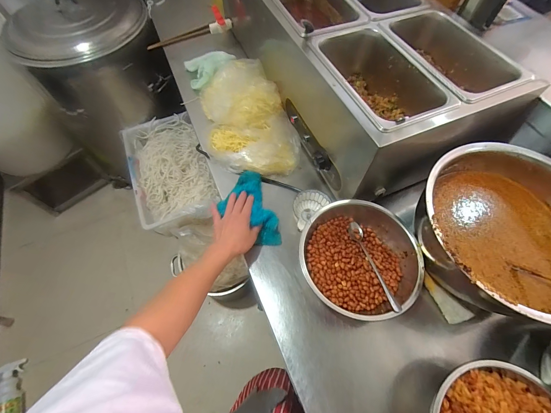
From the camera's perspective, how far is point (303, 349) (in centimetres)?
46.7

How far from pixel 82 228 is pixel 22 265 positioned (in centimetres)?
30.7

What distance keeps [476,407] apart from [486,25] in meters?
0.717

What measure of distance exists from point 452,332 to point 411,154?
0.346 meters

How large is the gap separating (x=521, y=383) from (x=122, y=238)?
64.50 inches

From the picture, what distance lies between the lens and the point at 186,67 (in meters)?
0.787

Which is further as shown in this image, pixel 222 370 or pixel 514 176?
pixel 222 370

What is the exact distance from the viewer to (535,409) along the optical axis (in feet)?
1.227

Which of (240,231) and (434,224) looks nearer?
(434,224)

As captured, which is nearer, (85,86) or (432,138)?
(432,138)

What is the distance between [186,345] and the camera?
45.39 inches

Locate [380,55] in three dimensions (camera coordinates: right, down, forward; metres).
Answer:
(0.209, -0.300, 0.525)

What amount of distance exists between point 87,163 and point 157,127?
63.4cm

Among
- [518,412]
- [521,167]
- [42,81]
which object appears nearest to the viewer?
[518,412]

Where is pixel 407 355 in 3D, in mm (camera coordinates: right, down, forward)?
(229, 259, 460)

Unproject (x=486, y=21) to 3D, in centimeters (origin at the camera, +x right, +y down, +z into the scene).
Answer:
(44.9, -39.3, 56.3)

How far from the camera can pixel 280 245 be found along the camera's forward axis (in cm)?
55.5

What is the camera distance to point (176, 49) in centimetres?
83.5

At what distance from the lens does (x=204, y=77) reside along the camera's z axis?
737 mm

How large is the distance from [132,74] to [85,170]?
79.2 cm

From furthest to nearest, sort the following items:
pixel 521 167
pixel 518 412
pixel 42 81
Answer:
pixel 42 81
pixel 521 167
pixel 518 412

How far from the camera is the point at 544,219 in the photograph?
1.582 ft

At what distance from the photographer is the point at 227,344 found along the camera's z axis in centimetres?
120.4
